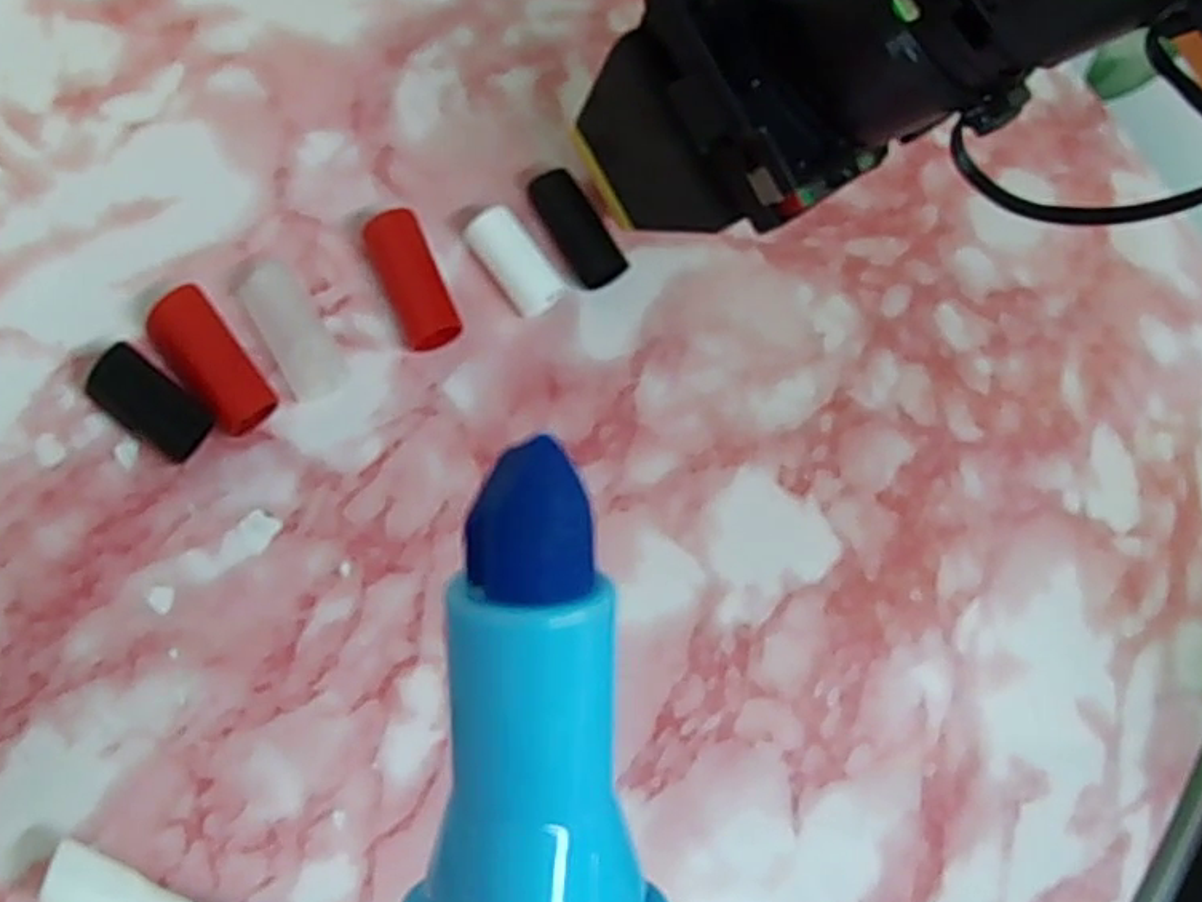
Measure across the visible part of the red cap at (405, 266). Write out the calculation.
True size: about 4.1 cm
Opposite edges: (382, 212), (439, 346)
Size in pixels = sqrt((439 - 382)^2 + (346 - 212)^2) = 146 px
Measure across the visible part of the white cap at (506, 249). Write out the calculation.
True size: about 3.4 cm
Opposite edges: (479, 213), (549, 306)
Size in pixels = sqrt((549 - 479)^2 + (306 - 213)^2) = 116 px
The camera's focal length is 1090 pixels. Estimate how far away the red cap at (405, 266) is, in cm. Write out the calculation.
Depth = focal length * true size / size in pixels = 1090 * 4.1 / 146 = 30.6 cm
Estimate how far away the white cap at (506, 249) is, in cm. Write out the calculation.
Depth = focal length * true size / size in pixels = 1090 * 3.4 / 116 = 31.9 cm
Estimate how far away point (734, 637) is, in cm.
29.5
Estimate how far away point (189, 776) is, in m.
0.223
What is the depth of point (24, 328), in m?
0.250
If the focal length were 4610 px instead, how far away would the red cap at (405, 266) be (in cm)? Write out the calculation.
Depth = focal length * true size / size in pixels = 4610 * 4.1 / 146 = 129.5 cm
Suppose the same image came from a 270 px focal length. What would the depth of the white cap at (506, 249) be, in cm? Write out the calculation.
Depth = focal length * true size / size in pixels = 270 * 3.4 / 116 = 7.9 cm
